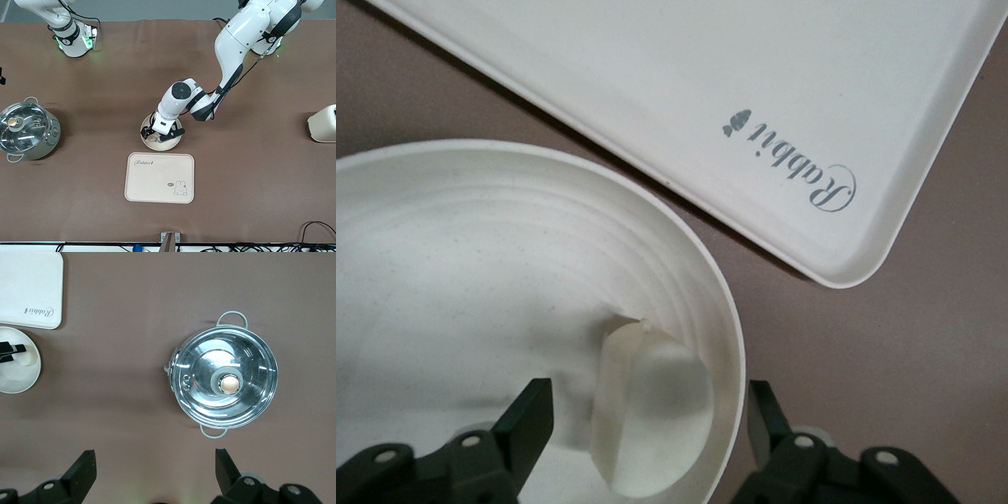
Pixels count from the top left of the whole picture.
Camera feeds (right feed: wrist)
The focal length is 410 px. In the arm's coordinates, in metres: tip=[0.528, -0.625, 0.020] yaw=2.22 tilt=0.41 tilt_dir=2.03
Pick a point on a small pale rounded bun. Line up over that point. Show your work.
Small pale rounded bun: at (650, 414)
Going straight down, the gripper lands at: (650, 410)
Error right in the picture ≈ -0.005 m
Error up in the picture ≈ 0.008 m
Picture right, in the arm's axes = (cos(yaw), sin(yaw)) = (cos(2.22), sin(2.22)) = (-0.605, 0.797)
Picture up, in the arm's axes = (-sin(yaw), cos(yaw)) = (-0.797, -0.605)
Move = error right · picture right + error up · picture up = -0.005 · (-0.605, 0.797) + 0.008 · (-0.797, -0.605) = (-0.003, -0.009) m
Target = tip + move = (0.528, -0.625) + (-0.003, -0.009) = (0.525, -0.634) m
Length of the move = √((-0.003)² + (-0.009)²) = 0.009 m
Lined up before the move (within 0.02 m)? 0.009 < 0.02, so yes
